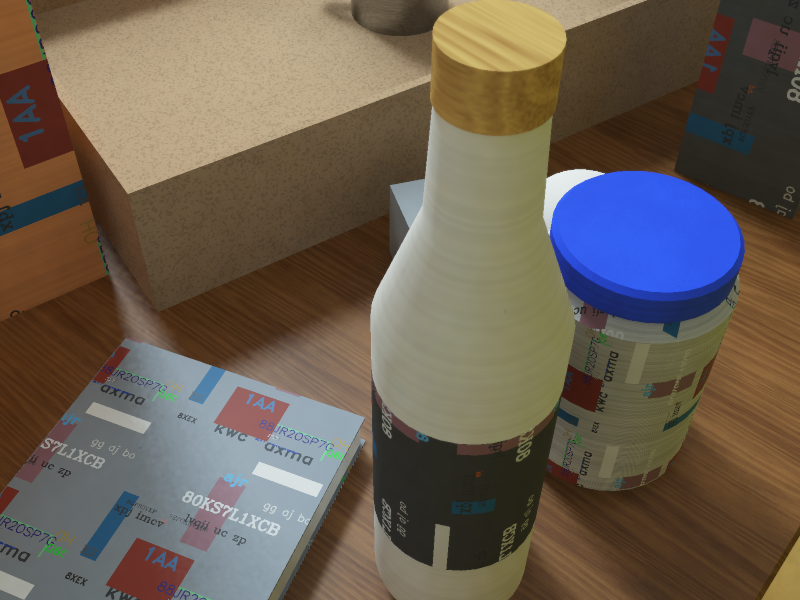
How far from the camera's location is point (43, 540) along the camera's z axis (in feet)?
1.204

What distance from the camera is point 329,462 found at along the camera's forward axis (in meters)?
0.392

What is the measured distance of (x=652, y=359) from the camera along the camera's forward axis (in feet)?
1.106

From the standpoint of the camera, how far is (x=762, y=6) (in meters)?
0.462

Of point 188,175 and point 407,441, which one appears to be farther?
point 188,175

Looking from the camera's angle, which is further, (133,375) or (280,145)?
(280,145)

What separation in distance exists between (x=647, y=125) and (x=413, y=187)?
0.611 feet

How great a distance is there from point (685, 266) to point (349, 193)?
21.2 cm

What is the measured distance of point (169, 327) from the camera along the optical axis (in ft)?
1.526

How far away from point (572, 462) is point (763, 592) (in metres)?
0.087

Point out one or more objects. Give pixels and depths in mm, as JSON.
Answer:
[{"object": "bottle", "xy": [472, 319], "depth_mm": 254}]

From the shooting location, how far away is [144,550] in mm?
365

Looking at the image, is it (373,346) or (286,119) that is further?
(286,119)

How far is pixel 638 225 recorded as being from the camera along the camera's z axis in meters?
0.342

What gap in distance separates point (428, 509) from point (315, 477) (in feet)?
0.288

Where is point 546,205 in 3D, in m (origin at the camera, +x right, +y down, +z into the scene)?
(0.066, -0.043, 0.438)

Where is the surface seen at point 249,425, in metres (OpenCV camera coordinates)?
(-0.063, 0.052, 0.405)

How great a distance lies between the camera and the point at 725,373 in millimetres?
449
